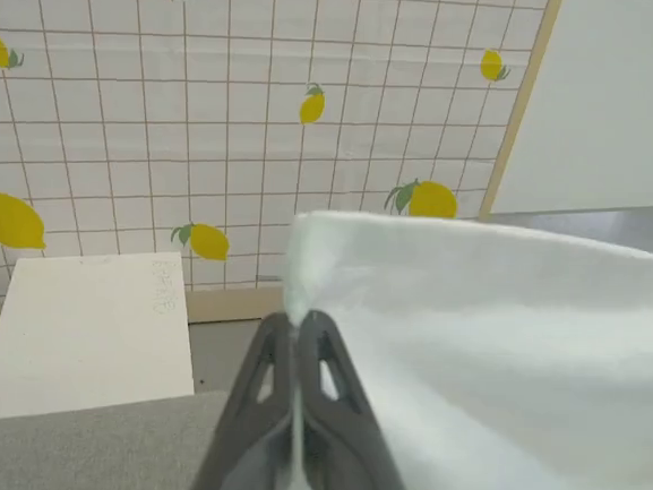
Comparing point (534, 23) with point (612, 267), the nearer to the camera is point (612, 267).
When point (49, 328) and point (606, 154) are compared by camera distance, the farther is point (606, 154).
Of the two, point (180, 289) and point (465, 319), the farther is point (180, 289).
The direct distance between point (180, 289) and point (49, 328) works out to 16.8 centimetres.
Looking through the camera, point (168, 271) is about 75.3 centimetres away.
